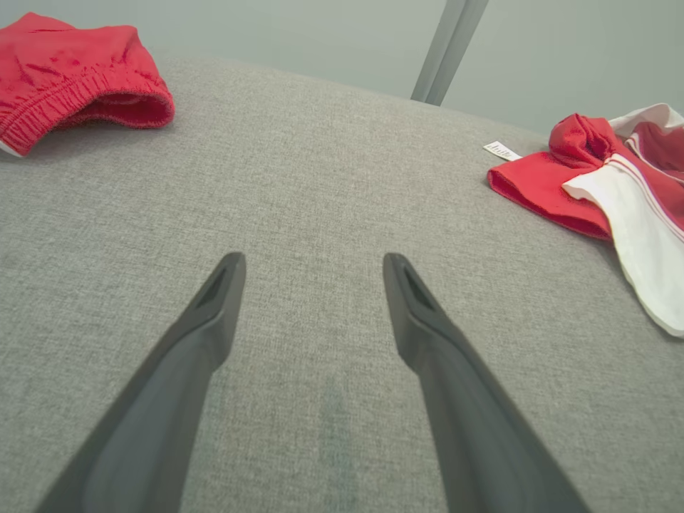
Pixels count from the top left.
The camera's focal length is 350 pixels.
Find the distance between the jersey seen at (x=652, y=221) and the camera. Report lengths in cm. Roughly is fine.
27 cm

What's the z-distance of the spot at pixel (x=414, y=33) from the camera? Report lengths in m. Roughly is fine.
0.63 m

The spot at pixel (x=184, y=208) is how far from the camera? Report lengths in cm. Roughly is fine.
18 cm

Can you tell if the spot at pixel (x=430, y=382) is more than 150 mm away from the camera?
no

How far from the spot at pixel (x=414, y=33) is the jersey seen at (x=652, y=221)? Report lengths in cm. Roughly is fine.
53 cm

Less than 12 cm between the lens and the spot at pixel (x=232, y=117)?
no

